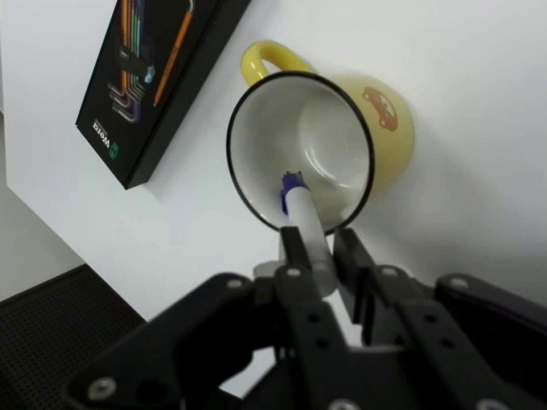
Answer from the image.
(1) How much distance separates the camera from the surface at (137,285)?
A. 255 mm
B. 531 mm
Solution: B. 531 mm
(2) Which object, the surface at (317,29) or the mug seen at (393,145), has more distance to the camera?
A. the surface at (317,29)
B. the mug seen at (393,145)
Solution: A. the surface at (317,29)
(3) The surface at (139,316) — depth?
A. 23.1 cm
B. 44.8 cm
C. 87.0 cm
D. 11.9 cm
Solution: C. 87.0 cm
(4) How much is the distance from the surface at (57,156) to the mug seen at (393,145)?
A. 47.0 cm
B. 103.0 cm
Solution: A. 47.0 cm
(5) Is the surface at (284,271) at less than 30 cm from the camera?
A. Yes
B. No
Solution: A. Yes
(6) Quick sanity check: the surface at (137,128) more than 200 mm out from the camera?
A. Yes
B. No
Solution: A. Yes
